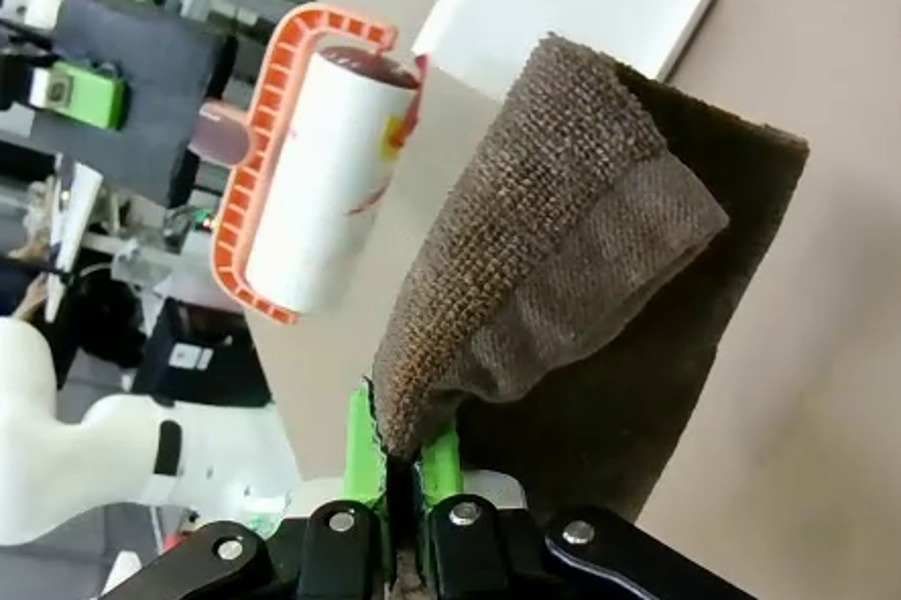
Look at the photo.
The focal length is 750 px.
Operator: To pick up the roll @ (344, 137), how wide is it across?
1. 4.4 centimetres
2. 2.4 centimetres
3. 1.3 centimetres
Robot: 1. 4.4 centimetres
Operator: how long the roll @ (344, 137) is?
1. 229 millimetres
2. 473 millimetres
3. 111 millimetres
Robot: 3. 111 millimetres
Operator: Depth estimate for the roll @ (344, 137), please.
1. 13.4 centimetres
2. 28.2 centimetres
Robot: 2. 28.2 centimetres
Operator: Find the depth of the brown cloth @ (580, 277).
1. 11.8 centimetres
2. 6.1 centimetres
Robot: 1. 11.8 centimetres
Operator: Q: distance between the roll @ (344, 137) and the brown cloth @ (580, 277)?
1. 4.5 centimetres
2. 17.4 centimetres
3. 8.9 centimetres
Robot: 2. 17.4 centimetres
